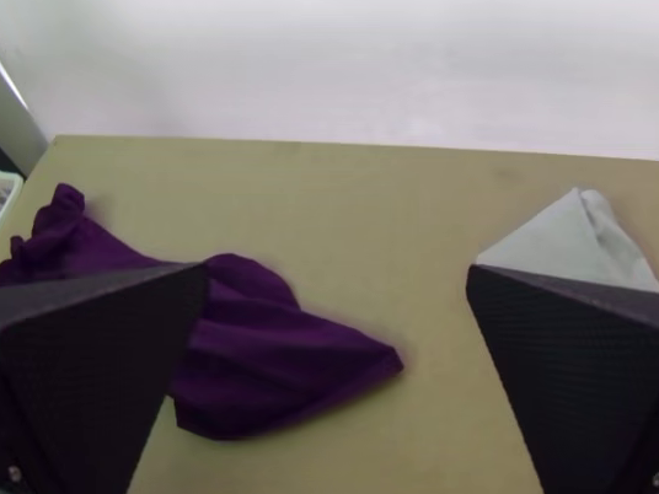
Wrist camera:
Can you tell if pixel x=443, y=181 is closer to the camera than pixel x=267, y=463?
No
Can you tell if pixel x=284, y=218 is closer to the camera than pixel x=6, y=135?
Yes
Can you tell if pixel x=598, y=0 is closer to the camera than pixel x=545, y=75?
Yes
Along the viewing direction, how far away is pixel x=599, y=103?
52.5 cm
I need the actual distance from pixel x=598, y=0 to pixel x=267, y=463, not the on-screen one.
66.4 cm
